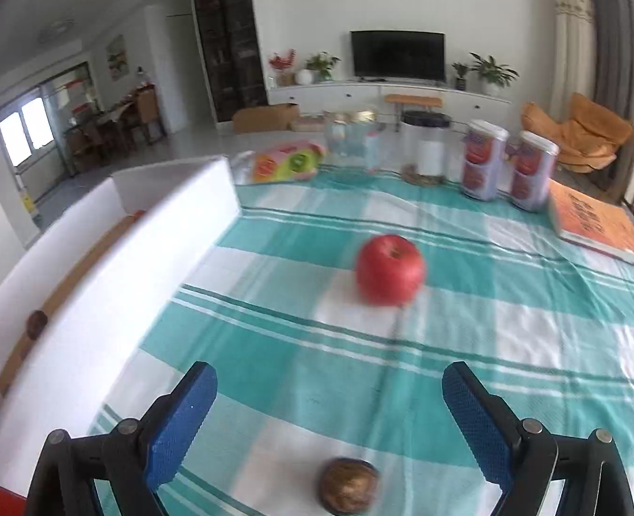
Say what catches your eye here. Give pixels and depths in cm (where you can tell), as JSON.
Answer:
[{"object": "orange book", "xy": [594, 228]}, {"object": "clear container", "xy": [352, 145]}, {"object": "clear jar", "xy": [429, 153]}, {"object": "red apple", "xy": [390, 269], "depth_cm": 24.4}, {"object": "small brown round fruit", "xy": [348, 486], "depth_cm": 13.2}, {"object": "colourful packet", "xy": [287, 162], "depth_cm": 49.0}]

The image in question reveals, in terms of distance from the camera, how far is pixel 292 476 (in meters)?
0.162

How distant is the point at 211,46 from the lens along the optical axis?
8.281 ft

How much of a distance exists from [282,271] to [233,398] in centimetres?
15.4

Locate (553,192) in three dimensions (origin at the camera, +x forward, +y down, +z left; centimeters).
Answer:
(35.8, -12.1, -39.1)

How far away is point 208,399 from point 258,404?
0.429ft

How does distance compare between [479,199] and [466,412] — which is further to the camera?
[479,199]

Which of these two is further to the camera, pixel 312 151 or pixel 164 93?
pixel 164 93

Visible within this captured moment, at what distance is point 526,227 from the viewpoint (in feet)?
1.128

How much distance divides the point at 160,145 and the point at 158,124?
0.625m

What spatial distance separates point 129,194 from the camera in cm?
47.6

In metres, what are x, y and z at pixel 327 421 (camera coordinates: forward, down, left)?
(0.193, 0.122, -0.007)

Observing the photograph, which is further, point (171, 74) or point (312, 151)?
point (171, 74)

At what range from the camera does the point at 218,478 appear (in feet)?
0.532

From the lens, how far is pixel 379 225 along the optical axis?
37.4cm

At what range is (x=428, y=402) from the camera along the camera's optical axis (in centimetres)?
19.3

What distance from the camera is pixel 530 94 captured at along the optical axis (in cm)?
177.0

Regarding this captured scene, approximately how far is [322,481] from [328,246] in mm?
261
